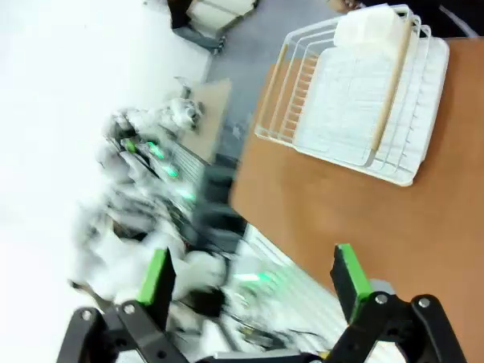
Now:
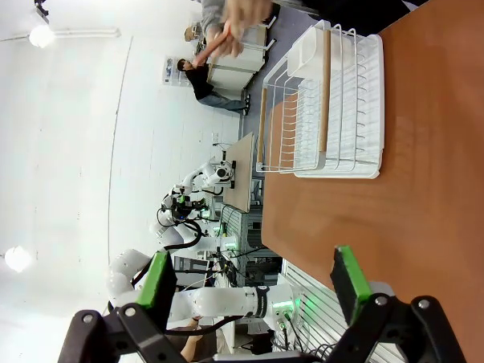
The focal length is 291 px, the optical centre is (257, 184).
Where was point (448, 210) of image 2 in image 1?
[481, 247]
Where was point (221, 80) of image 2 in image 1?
[200, 15]
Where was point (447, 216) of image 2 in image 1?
[479, 253]
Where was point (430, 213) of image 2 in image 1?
[461, 243]
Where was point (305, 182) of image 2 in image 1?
[301, 156]
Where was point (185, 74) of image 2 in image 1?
[167, 0]
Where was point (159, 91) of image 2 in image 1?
[135, 12]
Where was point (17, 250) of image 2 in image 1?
out of view
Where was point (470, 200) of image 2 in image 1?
out of view
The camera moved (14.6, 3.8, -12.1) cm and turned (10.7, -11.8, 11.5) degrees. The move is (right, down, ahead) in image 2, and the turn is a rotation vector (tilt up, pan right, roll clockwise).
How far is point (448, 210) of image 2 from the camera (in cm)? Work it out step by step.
Same point in image 1: (481, 247)
Lens distortion: too large to triangulate
Estimated depth: about 37.9 cm
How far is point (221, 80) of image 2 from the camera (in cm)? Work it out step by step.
Same point in image 1: (200, 15)
Lens distortion: too large to triangulate
Estimated depth: about 398.2 cm
